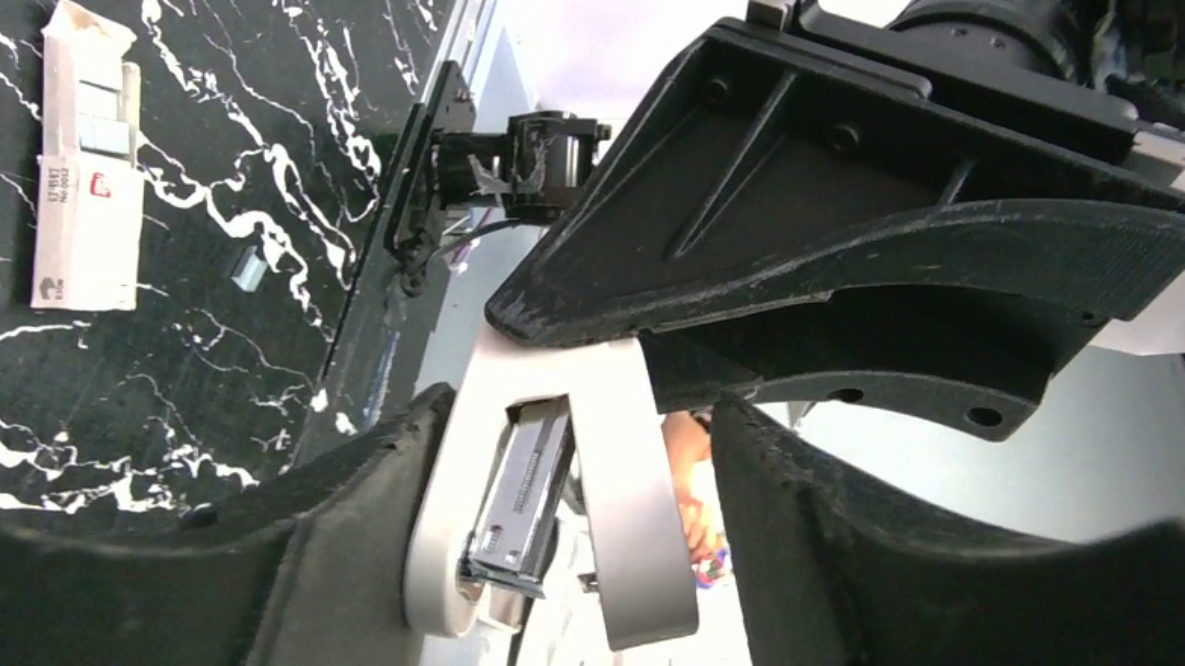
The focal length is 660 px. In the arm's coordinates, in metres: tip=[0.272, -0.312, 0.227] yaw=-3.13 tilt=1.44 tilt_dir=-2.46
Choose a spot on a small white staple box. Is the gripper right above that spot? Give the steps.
Small white staple box: at (88, 174)
Going straight down, the gripper lands at: (581, 386)
Offset right in the image ≈ 0.063 m (measured in the arm's xy plane; from this camera angle, the point appears left of the landing spot)
Offset up in the image ≈ 0.046 m
Image right, in the arm's axes = (cos(yaw), sin(yaw)) = (cos(-3.13), sin(-3.13)) = (-1.000, -0.012)
Image up, in the arm's axes = (-sin(yaw), cos(yaw)) = (0.012, -1.000)
Move = offset right · image right + offset up · image up = 0.063 · (-1.000, -0.012) + 0.046 · (0.012, -1.000) = (-0.062, -0.047) m
Goal = tip + move = (0.272, -0.312) + (-0.062, -0.047) = (0.210, -0.359) m
Distance to move = √((-0.062)² + (-0.047)²) = 0.078 m
Lined up (within 0.02 m)? 0.078 ≥ 0.02, so no
